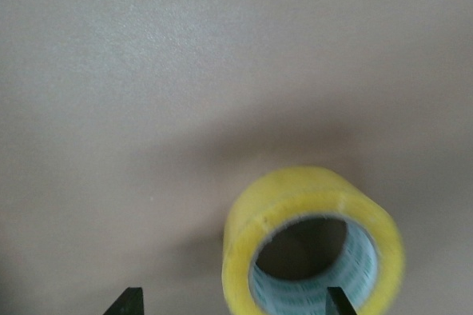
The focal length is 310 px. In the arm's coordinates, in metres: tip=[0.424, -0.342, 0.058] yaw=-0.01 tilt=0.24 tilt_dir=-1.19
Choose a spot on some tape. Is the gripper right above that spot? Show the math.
Tape: pixel (294, 203)
Going straight down, the gripper lands at: (235, 291)
Offset right in the picture ~ 0.032 m
Offset up in the picture ~ 0.049 m
Picture right, in the arm's axes = (cos(yaw), sin(yaw)) = (cos(-0.01), sin(-0.01)) = (1.000, -0.010)
Picture up, in the arm's axes = (-sin(yaw), cos(yaw)) = (0.010, 1.000)
Move = offset right * picture right + offset up * picture up = 0.032 * (1.000, -0.010) + 0.049 * (0.010, 1.000) = (0.032, 0.049) m
New position = tip + move = (0.424, -0.342) + (0.032, 0.049) = (0.456, -0.293) m
Length of the move = sqrt(0.032**2 + 0.049**2) = 0.059 m
Lined up (within 0.02 m)? 0.059 >= 0.02, so no
